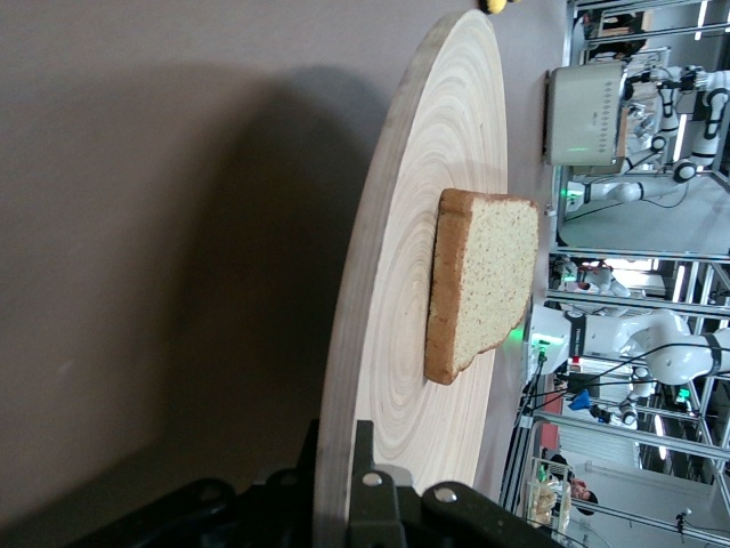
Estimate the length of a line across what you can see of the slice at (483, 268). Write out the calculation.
True size ≈ 10.0 cm
Opposite edges: (473, 362), (492, 194)
Apparent size = √((492 - 473)² + (362 - 194)²) = 169 px
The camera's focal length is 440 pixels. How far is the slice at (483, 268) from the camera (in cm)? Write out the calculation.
Distance from the camera = focal length · true size / apparent size = 440 · 10.0 / 169 = 26.0 cm
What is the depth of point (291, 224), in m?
0.193
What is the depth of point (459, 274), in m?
0.225
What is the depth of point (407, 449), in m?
0.224
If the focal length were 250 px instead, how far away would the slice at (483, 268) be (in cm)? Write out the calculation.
Distance from the camera = focal length · true size / apparent size = 250 · 10.0 / 169 = 14.8 cm
